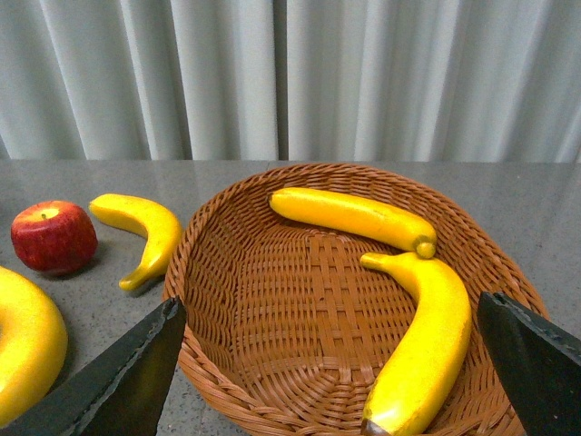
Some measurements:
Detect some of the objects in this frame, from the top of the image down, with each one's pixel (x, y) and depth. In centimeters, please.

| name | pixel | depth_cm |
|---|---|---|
| white curtain | [327, 80] | 59.5 |
| yellow banana | [404, 230] | 33.9 |
| yellow banana | [162, 231] | 36.0 |
| red apple | [56, 237] | 32.3 |
| brown wicker basket | [287, 332] | 27.6 |
| yellow banana | [34, 337] | 23.3 |
| yellow banana | [418, 378] | 20.1 |

